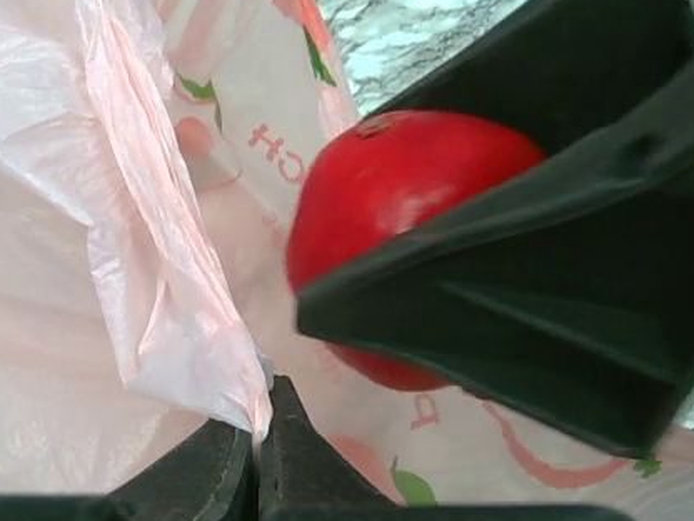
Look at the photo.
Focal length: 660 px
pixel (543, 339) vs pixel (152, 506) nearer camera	Pixel (152, 506)
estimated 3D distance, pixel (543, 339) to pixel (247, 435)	6.7 centimetres
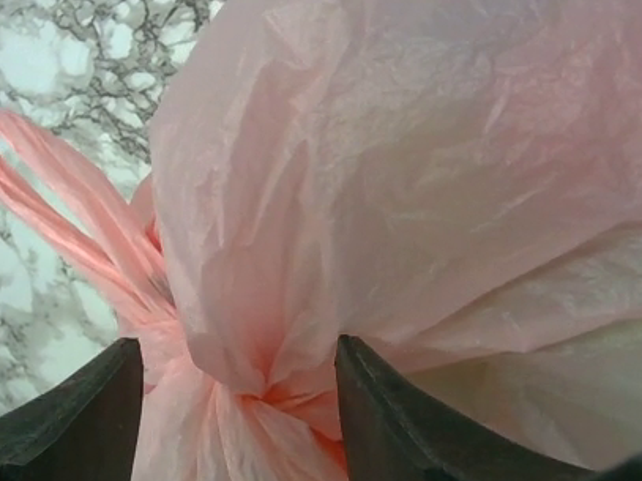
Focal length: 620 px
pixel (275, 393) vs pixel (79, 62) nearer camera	Pixel (275, 393)
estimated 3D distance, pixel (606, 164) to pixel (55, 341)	35.7 centimetres
